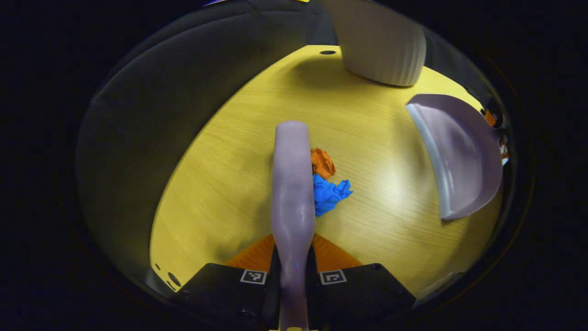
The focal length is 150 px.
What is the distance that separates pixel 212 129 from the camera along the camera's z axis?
0.856 ft

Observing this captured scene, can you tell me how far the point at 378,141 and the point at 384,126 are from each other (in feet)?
0.12

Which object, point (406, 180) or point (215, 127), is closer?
point (406, 180)

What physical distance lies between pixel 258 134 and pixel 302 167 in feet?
0.41

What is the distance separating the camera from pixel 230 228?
16.3cm

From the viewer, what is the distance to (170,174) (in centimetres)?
23.5

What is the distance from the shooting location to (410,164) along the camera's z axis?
0.464 ft

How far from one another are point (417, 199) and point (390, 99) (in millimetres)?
191

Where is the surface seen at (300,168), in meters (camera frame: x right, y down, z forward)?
(0.006, 0.000, 0.126)

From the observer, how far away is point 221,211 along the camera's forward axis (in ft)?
0.58

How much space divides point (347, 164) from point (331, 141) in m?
0.04

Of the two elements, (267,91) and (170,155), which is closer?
(170,155)

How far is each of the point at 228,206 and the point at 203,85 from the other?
258mm

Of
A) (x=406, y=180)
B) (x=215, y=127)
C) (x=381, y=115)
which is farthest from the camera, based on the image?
(x=215, y=127)

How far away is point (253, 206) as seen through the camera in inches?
6.68

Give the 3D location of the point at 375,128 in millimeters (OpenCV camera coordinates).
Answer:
(114, -63, 174)

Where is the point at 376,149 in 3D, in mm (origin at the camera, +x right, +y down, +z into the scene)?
(104, -27, 162)

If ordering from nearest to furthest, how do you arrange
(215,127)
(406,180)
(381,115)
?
(406,180), (381,115), (215,127)

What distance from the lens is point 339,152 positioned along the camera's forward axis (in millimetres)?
173

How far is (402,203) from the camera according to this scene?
0.13 metres

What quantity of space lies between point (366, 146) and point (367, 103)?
9.5cm

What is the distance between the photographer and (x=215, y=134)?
0.25 m

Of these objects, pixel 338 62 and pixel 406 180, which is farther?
pixel 338 62
